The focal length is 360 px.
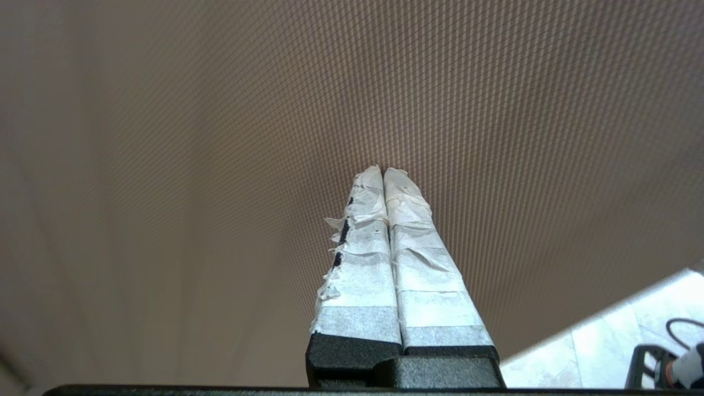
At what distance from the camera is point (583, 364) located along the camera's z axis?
37.10 inches

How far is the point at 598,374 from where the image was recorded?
91.7 cm

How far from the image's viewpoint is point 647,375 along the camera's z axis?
1.699ft
